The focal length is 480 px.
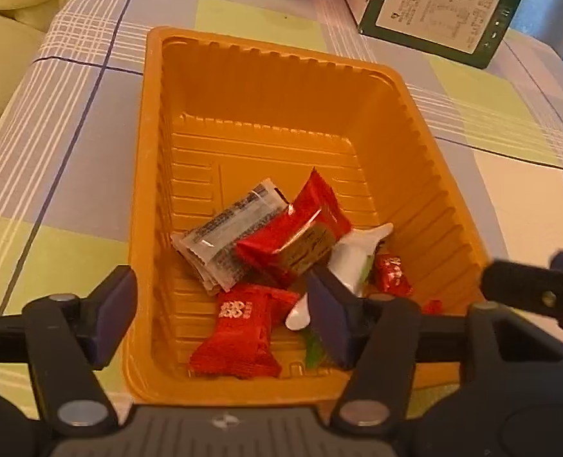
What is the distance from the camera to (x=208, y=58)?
345 millimetres

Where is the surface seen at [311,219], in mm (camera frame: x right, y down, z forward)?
(18, -5, 286)

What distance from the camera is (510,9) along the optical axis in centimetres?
53.5

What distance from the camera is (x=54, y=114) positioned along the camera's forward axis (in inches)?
13.15

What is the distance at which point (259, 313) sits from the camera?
0.258 metres

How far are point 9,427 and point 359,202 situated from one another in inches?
13.39

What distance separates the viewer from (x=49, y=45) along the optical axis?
37.8 centimetres

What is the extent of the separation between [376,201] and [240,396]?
0.228m

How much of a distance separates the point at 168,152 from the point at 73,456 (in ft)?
0.950

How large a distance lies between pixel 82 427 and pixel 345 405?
1.48 inches

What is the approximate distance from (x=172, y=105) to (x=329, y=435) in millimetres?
329

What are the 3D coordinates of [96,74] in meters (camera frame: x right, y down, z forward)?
(-0.158, -0.131, 0.375)

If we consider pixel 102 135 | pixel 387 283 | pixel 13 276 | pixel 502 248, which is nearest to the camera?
pixel 13 276

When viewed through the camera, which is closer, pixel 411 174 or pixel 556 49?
pixel 411 174

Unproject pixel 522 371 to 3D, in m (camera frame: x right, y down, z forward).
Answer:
(0.041, 0.025, 0.071)

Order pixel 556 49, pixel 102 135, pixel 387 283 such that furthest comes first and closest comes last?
pixel 556 49 → pixel 102 135 → pixel 387 283

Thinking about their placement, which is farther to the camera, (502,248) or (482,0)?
(482,0)

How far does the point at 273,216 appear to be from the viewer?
0.999ft

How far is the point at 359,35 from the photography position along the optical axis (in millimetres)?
552

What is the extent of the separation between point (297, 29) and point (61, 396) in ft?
1.707

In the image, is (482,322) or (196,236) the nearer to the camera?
(482,322)

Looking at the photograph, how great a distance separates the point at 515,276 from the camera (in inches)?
7.82

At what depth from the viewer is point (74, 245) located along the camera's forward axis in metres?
0.277
